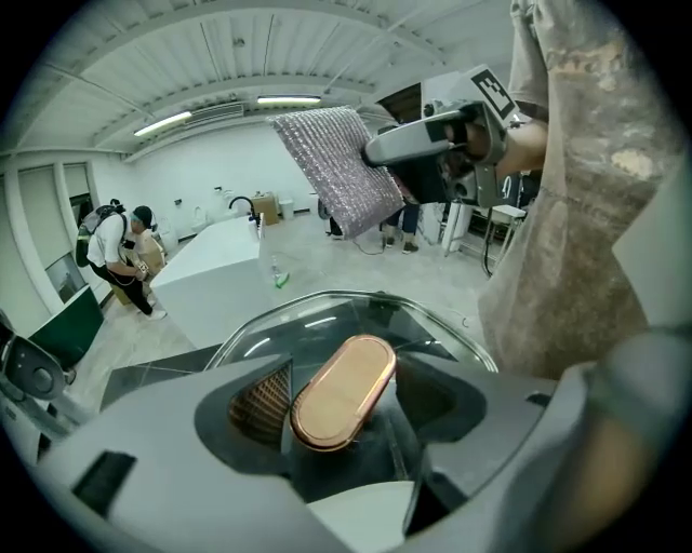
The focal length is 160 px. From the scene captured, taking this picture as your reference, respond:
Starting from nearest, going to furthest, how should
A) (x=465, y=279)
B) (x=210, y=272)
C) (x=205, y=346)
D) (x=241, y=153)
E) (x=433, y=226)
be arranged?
(x=210, y=272) < (x=205, y=346) < (x=465, y=279) < (x=433, y=226) < (x=241, y=153)

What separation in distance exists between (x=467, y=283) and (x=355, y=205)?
1.926 meters

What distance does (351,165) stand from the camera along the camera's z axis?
0.122m

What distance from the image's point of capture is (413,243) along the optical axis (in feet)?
6.926

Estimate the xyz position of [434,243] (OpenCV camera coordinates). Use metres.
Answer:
(1.338, -0.458, 2.276)

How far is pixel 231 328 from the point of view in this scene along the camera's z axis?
0.937 meters

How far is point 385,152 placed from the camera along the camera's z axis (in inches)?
4.81

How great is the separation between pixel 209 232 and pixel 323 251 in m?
1.390

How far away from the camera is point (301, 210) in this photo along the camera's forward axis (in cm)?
422.7

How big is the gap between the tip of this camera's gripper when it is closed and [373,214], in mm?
112

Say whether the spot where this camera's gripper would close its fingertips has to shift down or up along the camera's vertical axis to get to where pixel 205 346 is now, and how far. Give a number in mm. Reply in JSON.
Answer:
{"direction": "down", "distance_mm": 465}

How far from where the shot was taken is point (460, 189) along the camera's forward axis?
0.510 feet

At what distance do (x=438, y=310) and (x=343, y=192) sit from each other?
4.678 ft

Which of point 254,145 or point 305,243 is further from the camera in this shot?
point 254,145

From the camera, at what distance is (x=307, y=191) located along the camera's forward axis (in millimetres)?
4084

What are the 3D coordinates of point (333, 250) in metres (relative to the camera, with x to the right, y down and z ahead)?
(-0.165, -0.324, 2.198)

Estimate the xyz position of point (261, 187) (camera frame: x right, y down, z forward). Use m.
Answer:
(-2.094, -2.148, 3.511)

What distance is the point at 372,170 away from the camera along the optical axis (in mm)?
133

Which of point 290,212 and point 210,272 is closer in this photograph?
point 210,272

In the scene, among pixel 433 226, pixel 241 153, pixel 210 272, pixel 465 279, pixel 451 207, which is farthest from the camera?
pixel 241 153

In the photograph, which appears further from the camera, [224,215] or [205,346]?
[224,215]

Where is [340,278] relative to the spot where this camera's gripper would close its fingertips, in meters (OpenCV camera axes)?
(-0.065, -0.009, 1.540)

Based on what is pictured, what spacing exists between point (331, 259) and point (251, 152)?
11.647 feet

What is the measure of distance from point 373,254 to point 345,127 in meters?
1.985

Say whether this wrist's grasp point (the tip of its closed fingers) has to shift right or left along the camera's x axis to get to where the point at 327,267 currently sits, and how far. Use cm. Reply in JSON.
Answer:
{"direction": "left", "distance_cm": 21.8}

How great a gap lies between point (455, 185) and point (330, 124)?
153mm

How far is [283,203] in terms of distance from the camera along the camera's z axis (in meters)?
3.669
